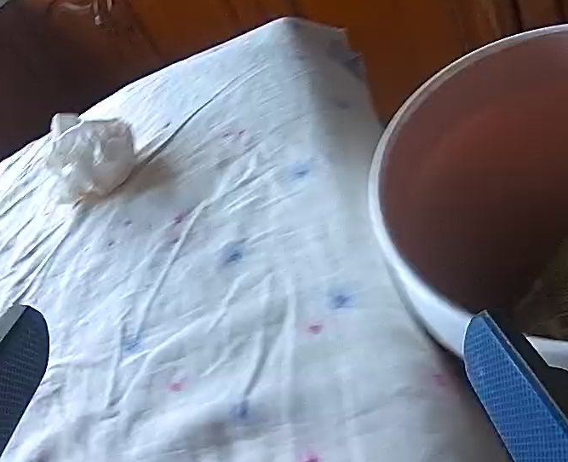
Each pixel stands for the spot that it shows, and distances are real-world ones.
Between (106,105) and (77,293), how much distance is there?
25.9 cm

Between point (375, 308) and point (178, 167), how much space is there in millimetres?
201

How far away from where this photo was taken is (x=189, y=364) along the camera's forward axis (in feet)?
0.801

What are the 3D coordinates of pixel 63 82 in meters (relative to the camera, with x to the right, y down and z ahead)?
(-0.691, -0.454, 1.494)

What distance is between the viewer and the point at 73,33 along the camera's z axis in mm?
1291

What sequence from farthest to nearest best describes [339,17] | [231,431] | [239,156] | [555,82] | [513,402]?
[339,17]
[239,156]
[555,82]
[231,431]
[513,402]

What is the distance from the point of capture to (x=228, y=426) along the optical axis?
0.212 meters

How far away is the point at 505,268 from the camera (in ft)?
1.125

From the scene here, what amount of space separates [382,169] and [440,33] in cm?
59.6

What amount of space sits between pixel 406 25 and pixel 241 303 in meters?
0.653

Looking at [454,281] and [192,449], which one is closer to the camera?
[192,449]

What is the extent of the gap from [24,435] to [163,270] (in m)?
0.128

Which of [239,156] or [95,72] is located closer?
[239,156]

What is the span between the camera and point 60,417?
0.252 metres

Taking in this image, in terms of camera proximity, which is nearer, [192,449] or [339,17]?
[192,449]

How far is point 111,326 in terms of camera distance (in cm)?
28.6

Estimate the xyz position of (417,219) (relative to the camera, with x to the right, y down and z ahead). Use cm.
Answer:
(7.0, -0.5, 27.1)

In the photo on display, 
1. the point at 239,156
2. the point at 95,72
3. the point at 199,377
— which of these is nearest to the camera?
the point at 199,377

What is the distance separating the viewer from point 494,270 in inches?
13.33

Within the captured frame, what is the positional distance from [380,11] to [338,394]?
71.0 centimetres

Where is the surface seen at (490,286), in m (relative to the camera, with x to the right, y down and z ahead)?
(0.141, 0.041, 0.340)

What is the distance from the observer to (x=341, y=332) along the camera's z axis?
0.727ft

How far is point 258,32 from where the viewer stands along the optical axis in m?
0.476
